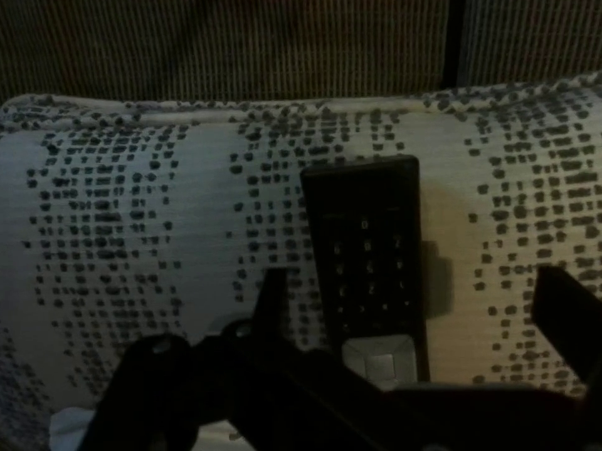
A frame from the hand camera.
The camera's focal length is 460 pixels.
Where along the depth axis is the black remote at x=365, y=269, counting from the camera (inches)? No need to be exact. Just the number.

8

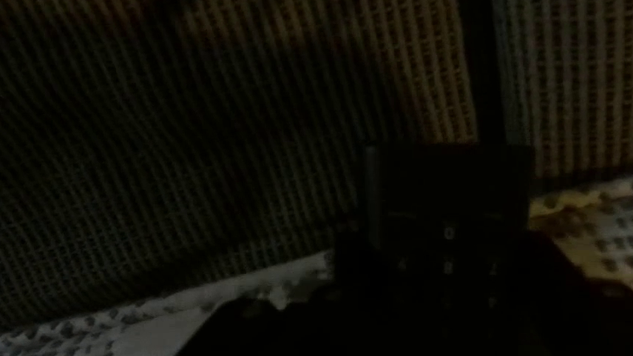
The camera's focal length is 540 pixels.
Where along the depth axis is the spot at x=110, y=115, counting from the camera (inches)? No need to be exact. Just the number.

8

